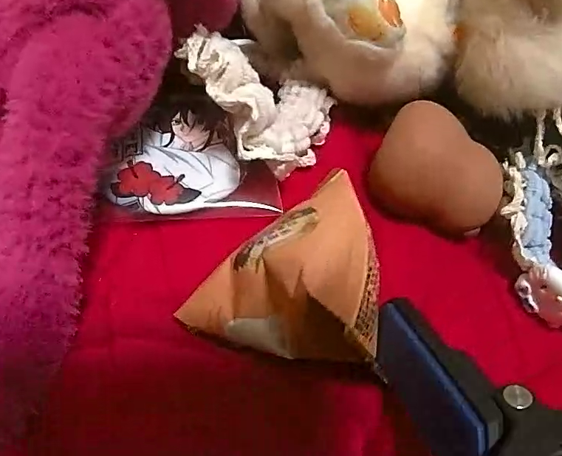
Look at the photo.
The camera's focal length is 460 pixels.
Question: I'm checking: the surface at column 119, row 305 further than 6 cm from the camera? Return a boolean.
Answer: true

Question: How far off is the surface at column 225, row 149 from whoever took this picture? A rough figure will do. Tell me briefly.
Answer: The depth is 13 cm.

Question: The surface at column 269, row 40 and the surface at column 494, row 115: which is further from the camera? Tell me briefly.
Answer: The farther one is the surface at column 269, row 40.

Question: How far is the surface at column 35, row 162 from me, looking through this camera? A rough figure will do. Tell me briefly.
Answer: 9 cm from the camera.

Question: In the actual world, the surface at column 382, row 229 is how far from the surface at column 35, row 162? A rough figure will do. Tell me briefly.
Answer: Looks like 10 cm.

